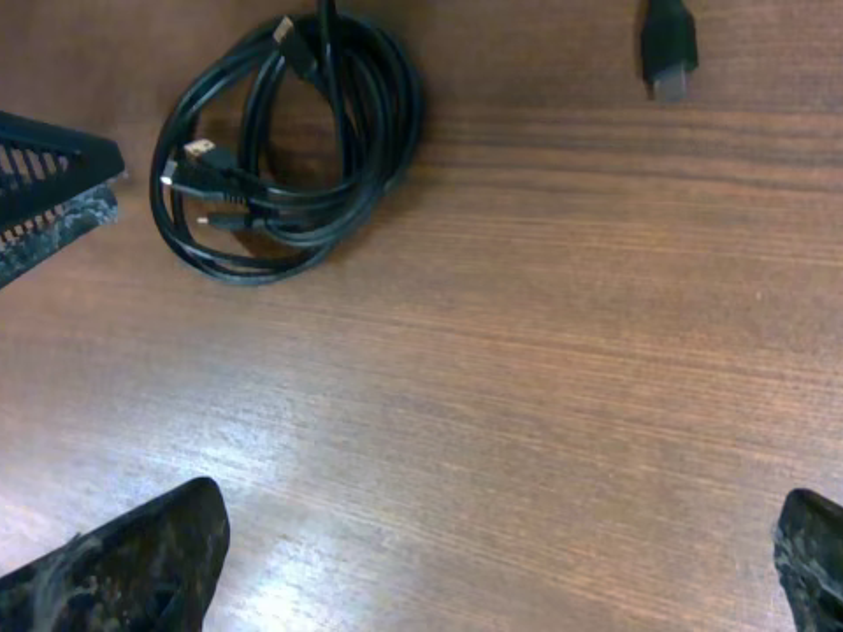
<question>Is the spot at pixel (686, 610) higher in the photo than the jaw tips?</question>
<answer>no</answer>
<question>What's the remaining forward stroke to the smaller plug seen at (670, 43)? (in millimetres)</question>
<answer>174</answer>
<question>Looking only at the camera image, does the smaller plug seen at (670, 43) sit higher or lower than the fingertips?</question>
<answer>higher</answer>
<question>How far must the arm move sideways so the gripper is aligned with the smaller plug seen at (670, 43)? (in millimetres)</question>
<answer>right by 63</answer>
